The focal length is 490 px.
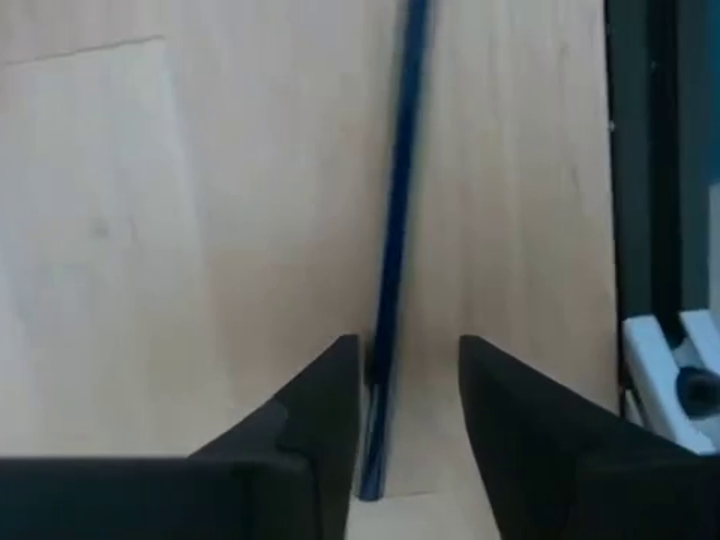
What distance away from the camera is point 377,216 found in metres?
0.107

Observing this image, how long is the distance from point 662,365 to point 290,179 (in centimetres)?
9.0

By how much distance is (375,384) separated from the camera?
0.115 metres

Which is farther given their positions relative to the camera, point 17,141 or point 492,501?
point 17,141

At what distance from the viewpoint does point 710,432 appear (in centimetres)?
9.4

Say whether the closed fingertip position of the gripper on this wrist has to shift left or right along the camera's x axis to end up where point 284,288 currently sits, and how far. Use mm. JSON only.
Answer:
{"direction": "left", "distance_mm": 29}

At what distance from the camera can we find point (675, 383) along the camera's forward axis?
0.329ft

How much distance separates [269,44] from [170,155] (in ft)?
0.105

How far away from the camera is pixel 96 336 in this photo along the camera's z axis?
11.7 centimetres

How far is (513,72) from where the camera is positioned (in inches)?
3.94

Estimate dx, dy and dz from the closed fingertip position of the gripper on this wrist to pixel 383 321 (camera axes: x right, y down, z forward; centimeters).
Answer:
(-0.6, -0.8, 0.3)

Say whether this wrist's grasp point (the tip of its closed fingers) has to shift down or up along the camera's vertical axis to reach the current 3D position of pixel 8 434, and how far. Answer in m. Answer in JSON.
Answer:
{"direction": "down", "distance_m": 0.022}

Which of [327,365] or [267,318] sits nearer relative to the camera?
[327,365]

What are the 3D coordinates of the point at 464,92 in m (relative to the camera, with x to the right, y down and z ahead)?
(0.022, -0.037, 0.101)

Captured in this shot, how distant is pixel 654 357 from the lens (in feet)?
0.338

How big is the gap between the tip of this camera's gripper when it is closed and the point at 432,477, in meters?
0.033

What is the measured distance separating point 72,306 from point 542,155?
0.113 m

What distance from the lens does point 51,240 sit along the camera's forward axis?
0.369 ft

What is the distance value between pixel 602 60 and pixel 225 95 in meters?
0.079

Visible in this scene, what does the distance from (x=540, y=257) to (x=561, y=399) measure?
0.042 m

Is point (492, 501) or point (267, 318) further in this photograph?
point (267, 318)

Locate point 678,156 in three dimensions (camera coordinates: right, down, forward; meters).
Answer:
(0.068, -0.024, 0.101)

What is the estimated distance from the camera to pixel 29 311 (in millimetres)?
116

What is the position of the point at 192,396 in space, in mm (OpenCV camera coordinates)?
(-41, 31, 118)

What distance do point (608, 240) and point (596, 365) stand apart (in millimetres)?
29
